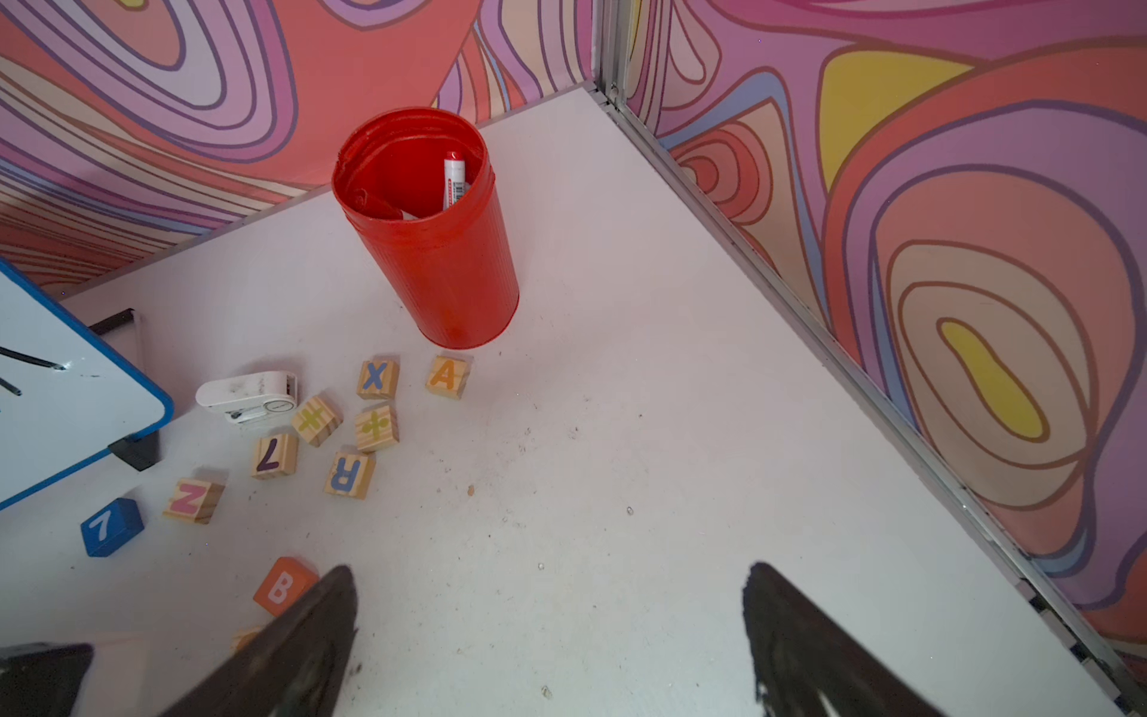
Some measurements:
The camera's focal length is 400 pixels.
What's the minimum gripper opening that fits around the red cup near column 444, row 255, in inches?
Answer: 3.9 inches.
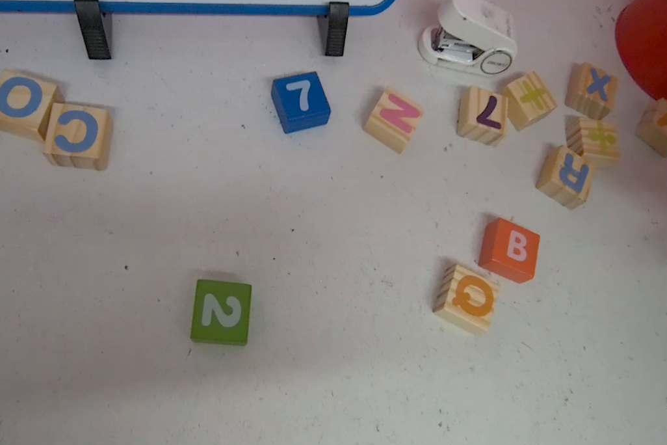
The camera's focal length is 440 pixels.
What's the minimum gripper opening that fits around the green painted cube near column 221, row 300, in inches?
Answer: 1.1 inches.
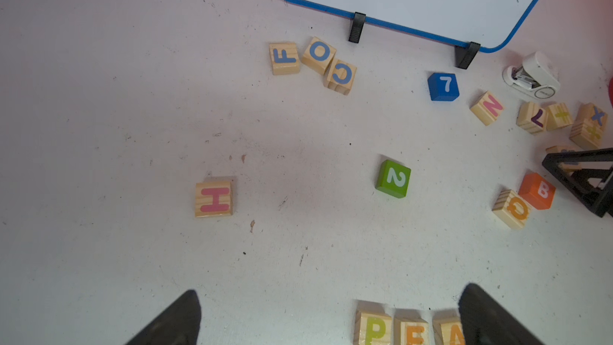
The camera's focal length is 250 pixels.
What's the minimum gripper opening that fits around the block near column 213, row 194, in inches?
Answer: 1.2 inches.
